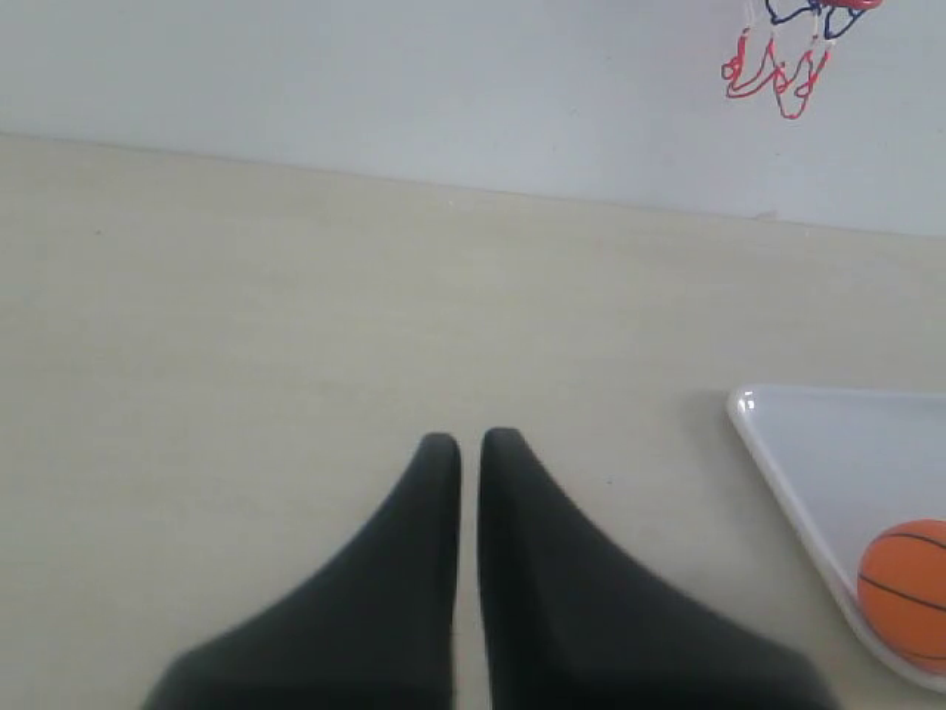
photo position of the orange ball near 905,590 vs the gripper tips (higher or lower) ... lower
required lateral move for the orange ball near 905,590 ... right
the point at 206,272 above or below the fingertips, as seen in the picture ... above
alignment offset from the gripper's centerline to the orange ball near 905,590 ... right by 17.8 cm, then down by 13.9 cm
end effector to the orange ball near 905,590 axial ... 14.5 cm
